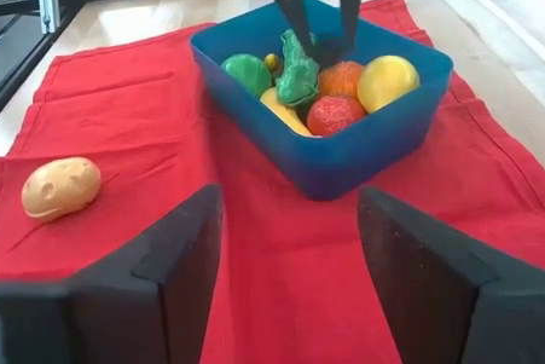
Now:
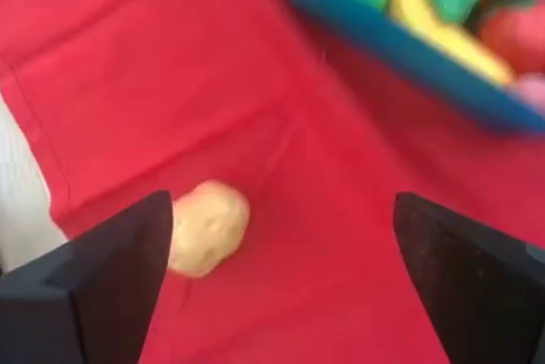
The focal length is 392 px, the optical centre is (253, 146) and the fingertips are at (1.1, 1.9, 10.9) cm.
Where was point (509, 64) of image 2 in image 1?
[310, 132]
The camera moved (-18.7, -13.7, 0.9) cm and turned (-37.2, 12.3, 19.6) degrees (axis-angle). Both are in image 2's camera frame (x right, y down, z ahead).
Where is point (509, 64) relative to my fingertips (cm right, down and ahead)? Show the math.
Match in image 1: (310, 132)
Lens distortion: small
With the camera's turn undone = (310, 132) rotated by (37.2, -12.3, -19.6) degrees = (164, -178)
Parallax in x = 164 − 509 = -345 px
Pixels from centre = 164 − 253 = -89 px
Depth = (focal length × move right − pixels from centre × move ahead) / parallax = (392 × (-18.7) − (-89) × 0.9) / (-345) = (-7330.4 − (-80.1)) / (-345) = -7250.3 / (-345) = 21.0 cm
Right of the camera ≈ 13.9 cm
Down from the camera ≈ -4.4 cm
Offset = (right, down, depth) − fingertips = (13.9, -4.4, 21.0) − (1.1, 1.9, 10.9) = (12.8, -6.3, 10.1) cm
If I closed now, would that point be between the fingertips? no
